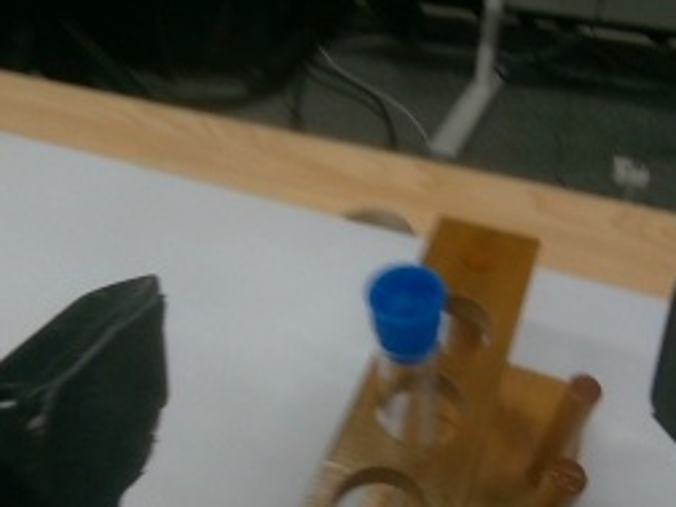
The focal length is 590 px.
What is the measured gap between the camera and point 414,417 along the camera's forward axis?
0.444 ft

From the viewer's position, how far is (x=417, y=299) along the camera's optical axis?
0.395 ft

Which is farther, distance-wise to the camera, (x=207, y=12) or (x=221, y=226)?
(x=207, y=12)

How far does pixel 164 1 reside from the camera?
1451 mm

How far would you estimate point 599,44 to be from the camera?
1.862 metres

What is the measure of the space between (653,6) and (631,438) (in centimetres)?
149.8

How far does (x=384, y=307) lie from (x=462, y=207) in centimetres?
25.8

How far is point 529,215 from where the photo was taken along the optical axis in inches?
14.09

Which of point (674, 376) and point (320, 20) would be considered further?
point (320, 20)

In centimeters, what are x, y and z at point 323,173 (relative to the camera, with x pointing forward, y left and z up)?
(39.9, 1.0, 5.4)

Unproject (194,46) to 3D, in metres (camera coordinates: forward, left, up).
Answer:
(1.515, 0.366, 0.527)

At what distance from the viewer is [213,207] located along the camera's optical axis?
0.345 metres

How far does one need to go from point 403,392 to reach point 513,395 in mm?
111

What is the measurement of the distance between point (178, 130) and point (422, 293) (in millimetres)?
371

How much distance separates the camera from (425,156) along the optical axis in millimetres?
1461

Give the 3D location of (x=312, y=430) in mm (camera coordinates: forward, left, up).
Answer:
(236, 10, -73)

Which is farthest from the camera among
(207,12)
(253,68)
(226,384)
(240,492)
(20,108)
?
(253,68)

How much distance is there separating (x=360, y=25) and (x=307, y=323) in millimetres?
1953

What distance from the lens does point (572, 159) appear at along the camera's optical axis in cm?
142.6

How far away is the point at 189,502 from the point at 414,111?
1.521m

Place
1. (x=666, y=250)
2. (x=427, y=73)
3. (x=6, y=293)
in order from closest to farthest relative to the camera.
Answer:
(x=6, y=293)
(x=666, y=250)
(x=427, y=73)

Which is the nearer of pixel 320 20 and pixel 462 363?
pixel 462 363

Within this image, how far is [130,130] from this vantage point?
45.3 cm
